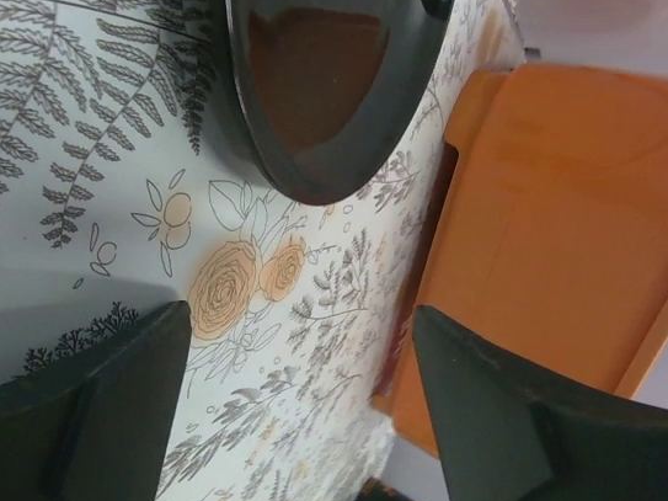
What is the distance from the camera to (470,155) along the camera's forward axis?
33.8 centimetres

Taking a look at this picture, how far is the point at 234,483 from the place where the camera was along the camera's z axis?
0.236 meters

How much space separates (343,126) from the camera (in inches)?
7.04

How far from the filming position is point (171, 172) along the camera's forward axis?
12.6cm

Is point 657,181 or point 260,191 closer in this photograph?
point 260,191

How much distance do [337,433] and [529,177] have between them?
241 millimetres

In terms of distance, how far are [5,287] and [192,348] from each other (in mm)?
76

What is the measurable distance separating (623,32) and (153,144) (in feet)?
1.711

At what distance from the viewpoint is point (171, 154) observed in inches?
4.85

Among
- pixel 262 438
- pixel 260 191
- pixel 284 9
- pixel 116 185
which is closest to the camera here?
pixel 116 185

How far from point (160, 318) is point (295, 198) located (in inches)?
2.14

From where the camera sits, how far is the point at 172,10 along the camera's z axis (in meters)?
0.108

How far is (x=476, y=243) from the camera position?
349mm

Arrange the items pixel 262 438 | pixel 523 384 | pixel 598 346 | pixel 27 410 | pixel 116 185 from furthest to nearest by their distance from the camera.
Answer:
1. pixel 598 346
2. pixel 262 438
3. pixel 116 185
4. pixel 523 384
5. pixel 27 410

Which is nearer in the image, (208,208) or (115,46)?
(115,46)

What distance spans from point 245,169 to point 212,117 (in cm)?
2.5

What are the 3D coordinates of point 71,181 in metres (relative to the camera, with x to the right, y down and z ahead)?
(-0.056, -0.015, 0.100)

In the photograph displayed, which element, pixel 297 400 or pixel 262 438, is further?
pixel 297 400

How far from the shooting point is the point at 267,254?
0.186m

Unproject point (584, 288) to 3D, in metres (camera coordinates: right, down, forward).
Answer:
(0.159, 0.024, 0.314)

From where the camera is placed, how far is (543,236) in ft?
1.055

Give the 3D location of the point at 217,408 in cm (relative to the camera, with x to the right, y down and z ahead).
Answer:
(-4.8, 6.4, 19.4)

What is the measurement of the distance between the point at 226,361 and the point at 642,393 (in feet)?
1.959
